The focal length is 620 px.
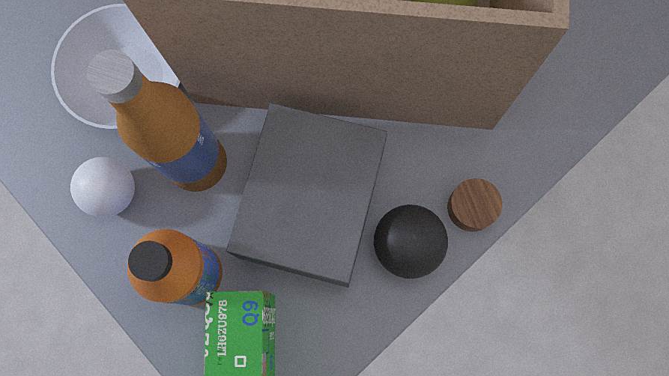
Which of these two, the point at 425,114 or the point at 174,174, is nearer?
the point at 174,174

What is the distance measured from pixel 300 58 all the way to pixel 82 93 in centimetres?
25.7

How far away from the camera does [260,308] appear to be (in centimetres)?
50.5

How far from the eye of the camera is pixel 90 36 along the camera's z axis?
0.63 m

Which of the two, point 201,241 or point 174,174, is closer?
point 174,174

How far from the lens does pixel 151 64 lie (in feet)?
2.10

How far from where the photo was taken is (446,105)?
56.8 cm

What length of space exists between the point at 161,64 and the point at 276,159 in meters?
0.18

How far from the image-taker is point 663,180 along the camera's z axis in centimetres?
142.3

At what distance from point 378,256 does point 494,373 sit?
910 mm

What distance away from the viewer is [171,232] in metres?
0.51

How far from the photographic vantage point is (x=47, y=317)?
1.39m

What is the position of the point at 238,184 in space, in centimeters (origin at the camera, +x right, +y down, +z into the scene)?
(-9.4, -0.3, 61.5)

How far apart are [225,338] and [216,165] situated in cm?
16.6

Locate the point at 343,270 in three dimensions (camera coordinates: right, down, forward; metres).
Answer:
(0.008, 0.070, 0.527)

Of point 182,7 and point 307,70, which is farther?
point 307,70

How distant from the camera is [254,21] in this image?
0.44m
